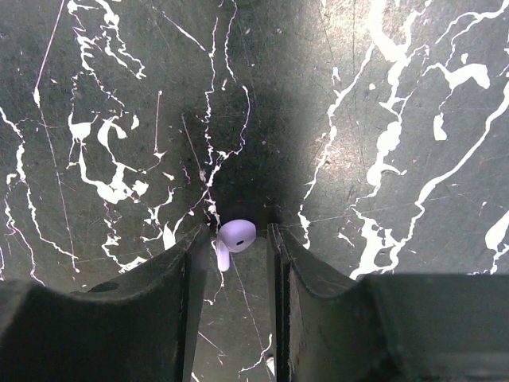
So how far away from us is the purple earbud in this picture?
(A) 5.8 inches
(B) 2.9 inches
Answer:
(A) 5.8 inches
